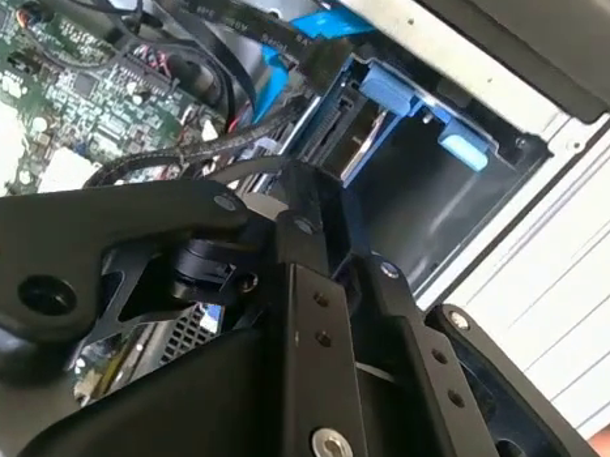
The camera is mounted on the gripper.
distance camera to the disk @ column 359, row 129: 174 mm
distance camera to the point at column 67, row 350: 67 mm
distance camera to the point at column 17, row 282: 68 mm
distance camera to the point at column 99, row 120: 313 mm
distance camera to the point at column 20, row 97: 309 mm
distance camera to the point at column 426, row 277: 189 mm
